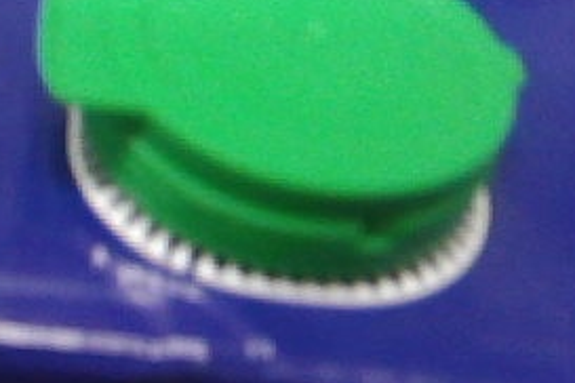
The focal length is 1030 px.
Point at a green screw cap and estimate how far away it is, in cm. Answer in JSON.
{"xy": [295, 99], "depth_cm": 6.8}
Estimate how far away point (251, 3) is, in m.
0.075
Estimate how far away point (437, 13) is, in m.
0.077
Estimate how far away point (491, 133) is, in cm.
6.9
